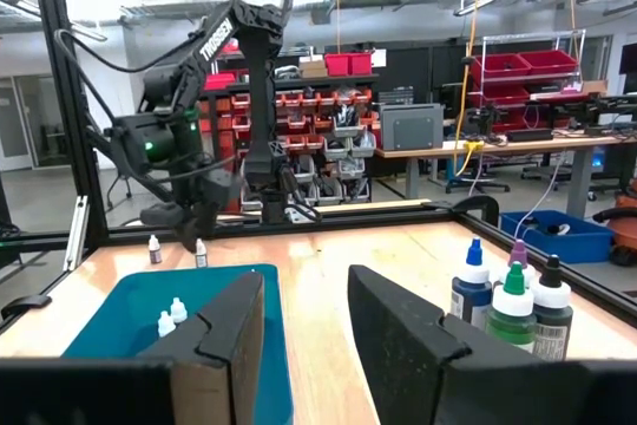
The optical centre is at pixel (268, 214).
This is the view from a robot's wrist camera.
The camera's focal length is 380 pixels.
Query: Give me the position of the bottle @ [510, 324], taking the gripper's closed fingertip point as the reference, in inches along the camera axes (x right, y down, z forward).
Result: (7.0, 2.7, 7.2)
